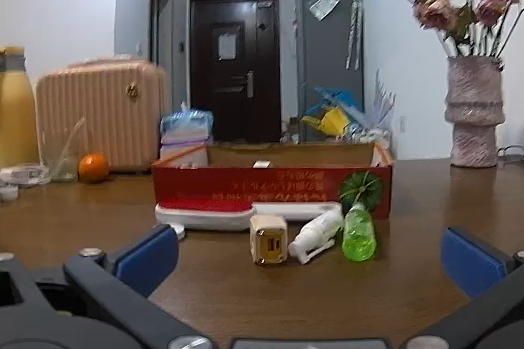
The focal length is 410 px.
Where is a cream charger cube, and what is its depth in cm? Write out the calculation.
Location: (266, 239)
Edge pixels: (249, 240), (288, 240)
Apparent size = 288 - 249 = 39 px
Physical size: about 3.7 cm
Distance = focal length * physical size / apparent size = 410 * 3.7 / 39 = 38.9 cm
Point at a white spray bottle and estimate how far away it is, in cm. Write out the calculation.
Location: (318, 233)
Edge pixels: (309, 221), (327, 248)
Apparent size = sqrt((327 - 309)^2 + (248 - 221)^2) = 32 px
Physical size: about 3.4 cm
Distance = focal length * physical size / apparent size = 410 * 3.4 / 32 = 43.6 cm
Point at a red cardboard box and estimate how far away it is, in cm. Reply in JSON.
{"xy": [272, 184], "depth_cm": 51.2}
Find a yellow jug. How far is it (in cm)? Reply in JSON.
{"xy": [8, 111], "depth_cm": 74.6}
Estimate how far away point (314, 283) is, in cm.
33.7
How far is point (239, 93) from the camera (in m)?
5.061
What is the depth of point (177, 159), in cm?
60.8
